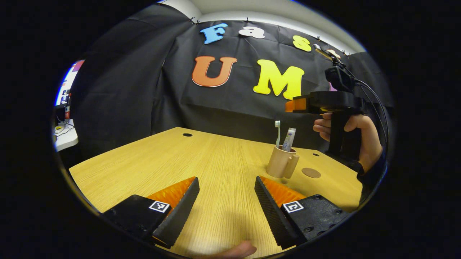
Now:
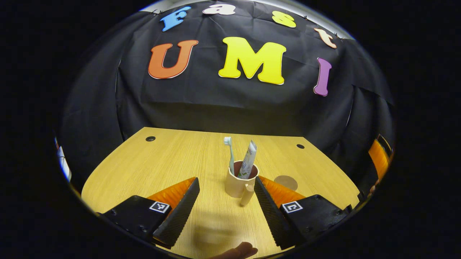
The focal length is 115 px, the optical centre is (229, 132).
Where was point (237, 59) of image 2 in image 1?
[268, 79]
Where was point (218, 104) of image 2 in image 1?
[251, 114]
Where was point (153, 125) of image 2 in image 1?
[186, 126]
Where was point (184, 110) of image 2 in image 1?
[221, 116]
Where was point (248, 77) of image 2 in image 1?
[276, 94]
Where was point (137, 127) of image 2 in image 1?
[169, 127]
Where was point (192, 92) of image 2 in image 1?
[230, 101]
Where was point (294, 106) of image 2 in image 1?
[310, 121]
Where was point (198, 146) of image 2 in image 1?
[234, 145]
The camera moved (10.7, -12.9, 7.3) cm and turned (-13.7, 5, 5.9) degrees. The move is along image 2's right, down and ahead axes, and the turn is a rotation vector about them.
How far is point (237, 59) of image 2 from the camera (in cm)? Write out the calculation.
Same point in image 1: (268, 79)
Lens distortion: too large to triangulate
Estimated depth ≈ 45.2 cm
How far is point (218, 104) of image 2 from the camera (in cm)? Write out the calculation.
Same point in image 1: (251, 114)
Lens distortion: too large to triangulate
Estimated depth ≈ 54.9 cm
